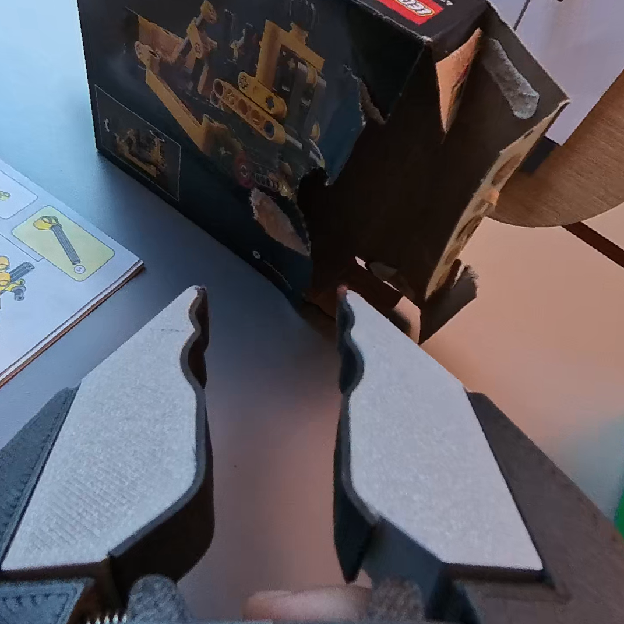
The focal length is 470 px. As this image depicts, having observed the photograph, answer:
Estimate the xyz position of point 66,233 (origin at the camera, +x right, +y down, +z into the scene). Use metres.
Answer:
(-0.110, -0.034, 0.202)

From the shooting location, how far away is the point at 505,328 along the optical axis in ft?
0.850

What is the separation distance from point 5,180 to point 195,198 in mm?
86

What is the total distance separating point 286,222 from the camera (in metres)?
0.183

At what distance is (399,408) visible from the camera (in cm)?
9.0

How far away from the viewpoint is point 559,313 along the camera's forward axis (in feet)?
0.920

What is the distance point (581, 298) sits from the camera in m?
0.295

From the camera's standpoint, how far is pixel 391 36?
0.130 meters

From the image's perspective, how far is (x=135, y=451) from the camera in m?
0.076

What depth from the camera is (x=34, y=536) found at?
61mm

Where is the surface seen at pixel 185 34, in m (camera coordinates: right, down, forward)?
(-0.046, -0.097, 0.169)

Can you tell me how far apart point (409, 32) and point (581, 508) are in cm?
11.6

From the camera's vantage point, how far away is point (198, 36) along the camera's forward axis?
0.545ft

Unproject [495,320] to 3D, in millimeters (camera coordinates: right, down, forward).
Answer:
(96, 6, 260)
